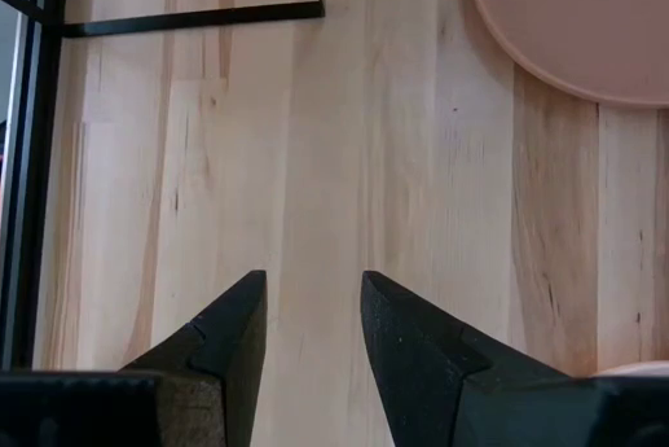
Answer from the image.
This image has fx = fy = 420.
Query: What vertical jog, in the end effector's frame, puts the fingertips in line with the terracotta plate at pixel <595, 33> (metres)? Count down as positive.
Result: -0.073
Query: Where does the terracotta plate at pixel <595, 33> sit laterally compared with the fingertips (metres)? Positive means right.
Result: 0.169
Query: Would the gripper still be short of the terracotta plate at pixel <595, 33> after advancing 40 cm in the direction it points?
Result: No
